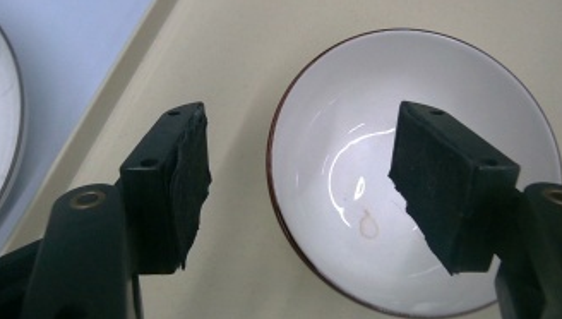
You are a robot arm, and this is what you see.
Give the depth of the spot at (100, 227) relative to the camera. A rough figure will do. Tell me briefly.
The depth is 0.07 meters.
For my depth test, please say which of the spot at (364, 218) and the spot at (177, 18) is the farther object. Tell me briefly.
It's the spot at (177, 18).
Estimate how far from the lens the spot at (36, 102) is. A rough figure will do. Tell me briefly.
Estimated at 0.21 meters.
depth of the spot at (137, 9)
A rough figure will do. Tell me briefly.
The spot at (137, 9) sits about 0.23 meters away.
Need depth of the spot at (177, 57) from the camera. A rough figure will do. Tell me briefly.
Around 0.22 meters.
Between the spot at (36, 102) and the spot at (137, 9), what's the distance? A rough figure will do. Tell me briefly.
0.08 meters or so.
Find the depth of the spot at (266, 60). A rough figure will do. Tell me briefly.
Around 0.22 meters.
